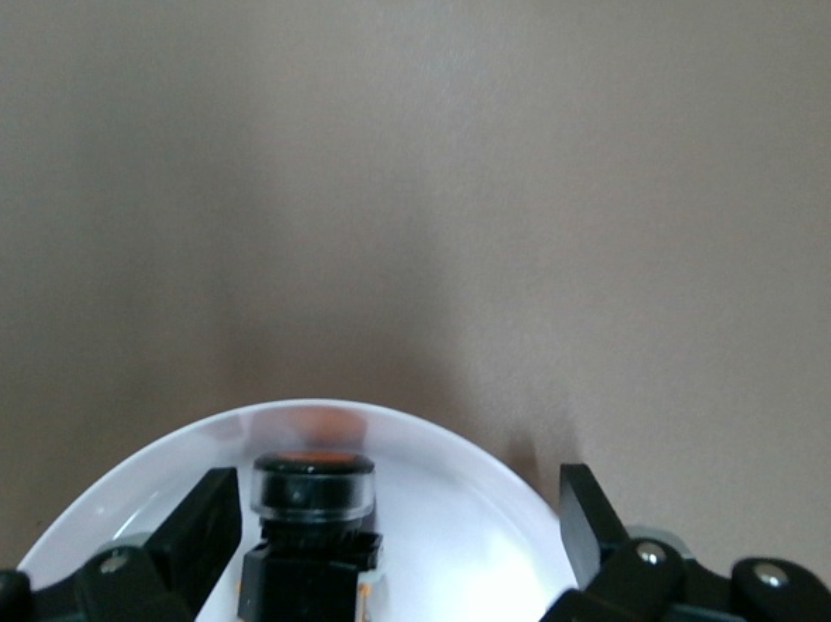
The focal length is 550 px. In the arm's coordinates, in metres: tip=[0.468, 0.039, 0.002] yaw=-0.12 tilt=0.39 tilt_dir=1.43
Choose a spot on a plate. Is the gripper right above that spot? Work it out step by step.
Plate: at (466, 508)
Going straight down, the gripper lands at: (398, 484)
Error right in the picture: about 0.021 m
Error up in the picture: about -0.008 m
Picture right, in the arm's axes = (cos(yaw), sin(yaw)) = (cos(-0.12), sin(-0.12)) = (0.993, -0.120)
Picture up, in the arm's axes = (-sin(yaw), cos(yaw)) = (0.120, 0.993)
Move = error right * picture right + error up * picture up = 0.021 * (0.993, -0.120) + (-0.008) * (0.120, 0.993) = (0.020, -0.010) m
New position = tip + move = (0.468, 0.039) + (0.020, -0.010) = (0.488, 0.029) m
Distance to move = sqrt(0.020^2 + (-0.010)^2) = 0.022 m
Lined up (within 0.02 m)? 0.022 >= 0.02, so no
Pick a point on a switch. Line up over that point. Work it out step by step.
Switch: at (313, 508)
Going straight down, the gripper lands at: (398, 484)
Error right in the picture: about -0.022 m
Error up in the picture: about -0.005 m
Picture right, in the arm's axes = (cos(yaw), sin(yaw)) = (cos(-0.12), sin(-0.12)) = (0.993, -0.120)
Picture up, in the arm's axes = (-sin(yaw), cos(yaw)) = (0.120, 0.993)
Move = error right * picture right + error up * picture up = -0.022 * (0.993, -0.120) + (-0.005) * (0.120, 0.993) = (-0.022, -0.002) m
New position = tip + move = (0.468, 0.039) + (-0.022, -0.002) = (0.446, 0.037) m
Distance to move = sqrt((-0.022)^2 + (-0.002)^2) = 0.022 m
Already lined up (within 0.02 m)? 0.022 >= 0.02, so no
